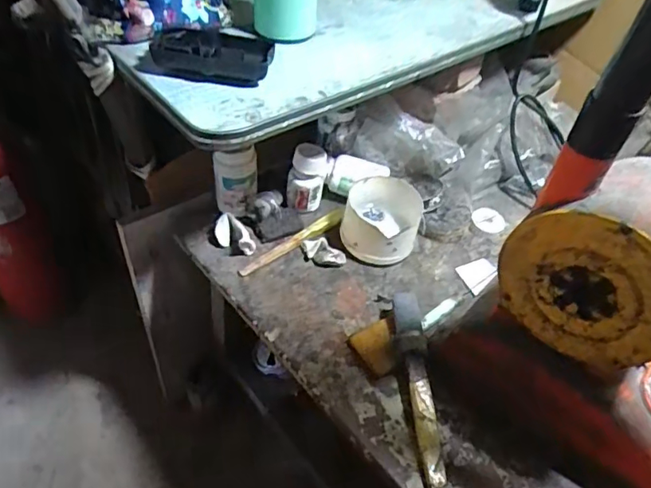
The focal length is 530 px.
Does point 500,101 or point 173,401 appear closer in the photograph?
point 500,101

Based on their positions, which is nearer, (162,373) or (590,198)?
(590,198)

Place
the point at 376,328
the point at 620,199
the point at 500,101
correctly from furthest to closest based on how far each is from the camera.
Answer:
1. the point at 500,101
2. the point at 376,328
3. the point at 620,199

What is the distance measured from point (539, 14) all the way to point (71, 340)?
0.916 metres

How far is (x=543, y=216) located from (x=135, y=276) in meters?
0.490

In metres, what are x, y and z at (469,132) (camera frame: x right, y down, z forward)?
(0.184, -0.142, 0.687)

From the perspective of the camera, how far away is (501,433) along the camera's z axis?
47.6cm

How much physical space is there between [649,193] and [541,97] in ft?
1.537

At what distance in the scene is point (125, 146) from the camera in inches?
24.34

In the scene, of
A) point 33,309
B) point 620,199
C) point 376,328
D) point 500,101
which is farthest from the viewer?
point 33,309

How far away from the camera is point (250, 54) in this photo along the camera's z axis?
0.521 meters

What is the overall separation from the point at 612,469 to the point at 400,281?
271 millimetres

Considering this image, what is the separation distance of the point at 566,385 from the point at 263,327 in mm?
286

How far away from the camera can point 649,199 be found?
376mm

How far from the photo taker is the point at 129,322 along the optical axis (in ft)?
3.179

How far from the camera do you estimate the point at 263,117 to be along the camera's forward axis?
18.89 inches

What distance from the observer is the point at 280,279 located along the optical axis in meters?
0.593

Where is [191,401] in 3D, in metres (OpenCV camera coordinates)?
(-0.212, 0.249, 0.834)

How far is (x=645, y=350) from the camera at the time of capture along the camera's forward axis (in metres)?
0.389

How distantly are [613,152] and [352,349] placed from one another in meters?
0.291

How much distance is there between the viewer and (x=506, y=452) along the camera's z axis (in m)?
0.477

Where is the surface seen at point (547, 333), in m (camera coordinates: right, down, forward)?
(0.182, 0.074, 0.442)

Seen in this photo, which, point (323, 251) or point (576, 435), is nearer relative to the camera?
point (576, 435)
